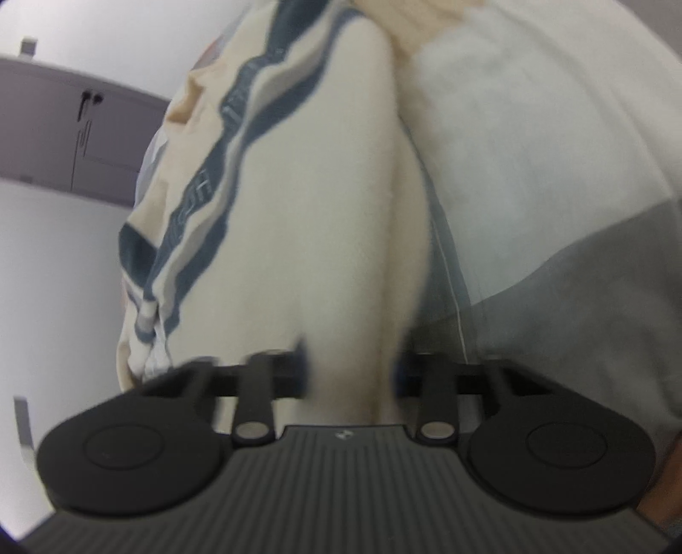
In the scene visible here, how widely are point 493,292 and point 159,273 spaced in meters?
0.428

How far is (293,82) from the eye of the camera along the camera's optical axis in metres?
0.223

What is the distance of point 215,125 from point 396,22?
280mm

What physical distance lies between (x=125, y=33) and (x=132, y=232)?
3.223ft

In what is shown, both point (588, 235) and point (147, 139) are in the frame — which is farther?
point (147, 139)

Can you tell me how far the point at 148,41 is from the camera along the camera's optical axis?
81.9 centimetres

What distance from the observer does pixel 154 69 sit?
3.146 ft

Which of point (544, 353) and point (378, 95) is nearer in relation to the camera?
point (544, 353)

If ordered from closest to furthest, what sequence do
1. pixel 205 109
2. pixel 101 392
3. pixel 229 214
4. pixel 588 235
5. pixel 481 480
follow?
pixel 481 480 < pixel 588 235 < pixel 229 214 < pixel 205 109 < pixel 101 392

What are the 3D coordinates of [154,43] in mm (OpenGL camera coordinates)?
(-755, 855, -842)

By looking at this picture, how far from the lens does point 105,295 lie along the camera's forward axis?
142.4 cm

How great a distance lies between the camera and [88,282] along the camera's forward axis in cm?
136.4

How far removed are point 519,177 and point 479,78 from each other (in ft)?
0.226

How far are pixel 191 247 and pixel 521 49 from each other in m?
0.356

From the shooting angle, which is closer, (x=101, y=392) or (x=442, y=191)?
(x=442, y=191)

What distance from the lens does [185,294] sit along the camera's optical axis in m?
0.322

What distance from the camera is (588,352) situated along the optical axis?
9.7 cm

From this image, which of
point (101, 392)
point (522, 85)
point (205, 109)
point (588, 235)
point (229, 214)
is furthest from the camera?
point (101, 392)

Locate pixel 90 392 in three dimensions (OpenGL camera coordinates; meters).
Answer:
(-1.357, -0.695, -1.149)

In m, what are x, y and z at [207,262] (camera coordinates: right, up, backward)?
(-0.140, -0.002, -0.296)

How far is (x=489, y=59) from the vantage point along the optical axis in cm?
14.6

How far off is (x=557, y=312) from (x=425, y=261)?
6.8cm

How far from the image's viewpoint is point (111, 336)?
137.2 centimetres
